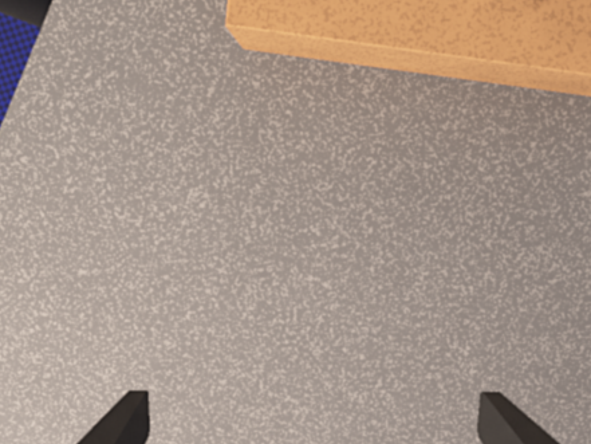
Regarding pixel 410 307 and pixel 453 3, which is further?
pixel 410 307

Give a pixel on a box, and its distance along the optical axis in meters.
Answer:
(450, 18), 0.215 meters

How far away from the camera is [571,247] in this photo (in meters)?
0.305

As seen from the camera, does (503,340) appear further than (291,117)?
Yes

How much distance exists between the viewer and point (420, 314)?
0.317m

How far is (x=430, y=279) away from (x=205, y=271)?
0.507 feet

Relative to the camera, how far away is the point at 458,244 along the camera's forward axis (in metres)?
0.306

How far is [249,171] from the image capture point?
299 mm

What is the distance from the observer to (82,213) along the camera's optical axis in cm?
30.7

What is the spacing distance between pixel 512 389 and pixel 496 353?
3.1 centimetres

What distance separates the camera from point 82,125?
0.296 metres

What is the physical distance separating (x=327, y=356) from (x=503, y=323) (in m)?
0.124

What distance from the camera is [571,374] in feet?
1.062

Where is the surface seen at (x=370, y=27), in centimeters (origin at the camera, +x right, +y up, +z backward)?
(3.6, 9.3, -21.7)

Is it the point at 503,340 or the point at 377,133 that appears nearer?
the point at 377,133

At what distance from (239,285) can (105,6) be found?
19.7 centimetres

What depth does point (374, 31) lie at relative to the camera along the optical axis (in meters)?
0.217

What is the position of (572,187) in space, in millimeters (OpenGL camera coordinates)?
(181, 23, -297)
